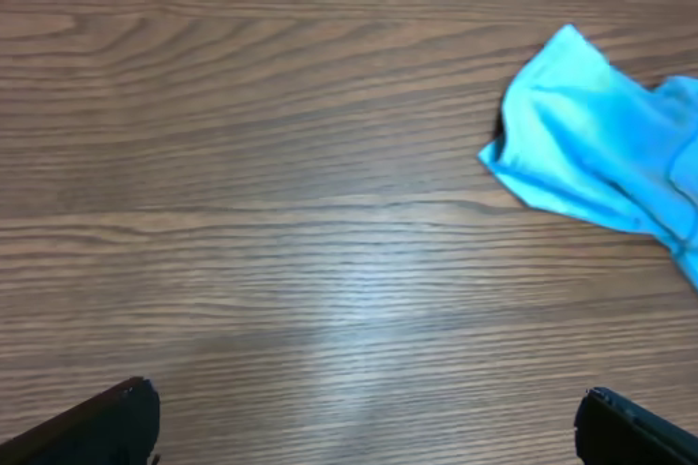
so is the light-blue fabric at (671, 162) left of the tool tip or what nope
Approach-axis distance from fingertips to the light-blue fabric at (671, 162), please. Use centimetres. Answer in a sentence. Along the gripper's pointing direction, the light-blue fabric at (671, 162) lies ahead of the fingertips by 20.9 cm.
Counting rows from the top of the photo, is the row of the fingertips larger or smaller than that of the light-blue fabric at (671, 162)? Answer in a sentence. The row number is larger for the fingertips.
